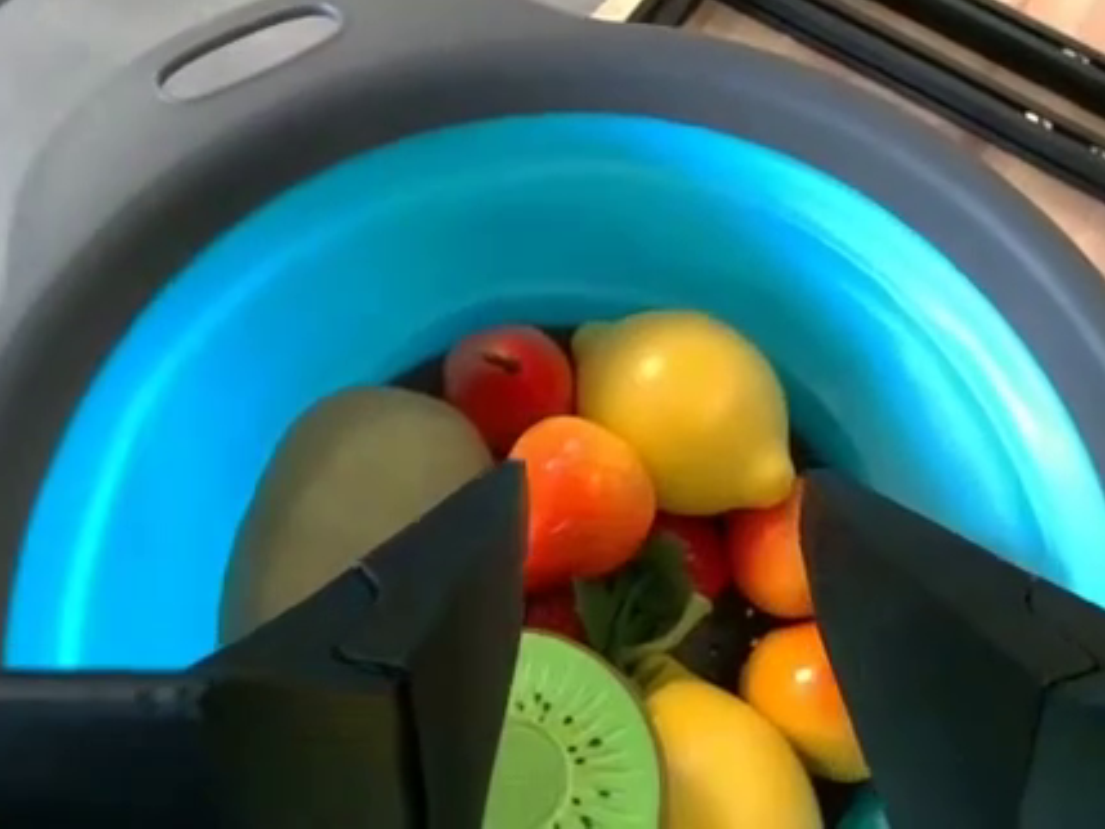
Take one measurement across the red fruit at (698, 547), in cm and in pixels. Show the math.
Physical size ≈ 1.9 cm
Endpoints: (676, 515), (725, 587)
Size in pixels = √((725 - 676)² + (587 - 515)²) = 87 px
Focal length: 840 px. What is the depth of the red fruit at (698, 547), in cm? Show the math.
Distance = focal length · physical size / size in pixels = 840 · 1.9 / 87 = 18.3 cm
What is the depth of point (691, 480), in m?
0.172
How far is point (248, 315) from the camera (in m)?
0.158
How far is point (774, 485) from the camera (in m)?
0.171
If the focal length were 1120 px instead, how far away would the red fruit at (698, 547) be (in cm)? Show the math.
Distance = focal length · physical size / size in pixels = 1120 · 1.9 / 87 = 24.5 cm
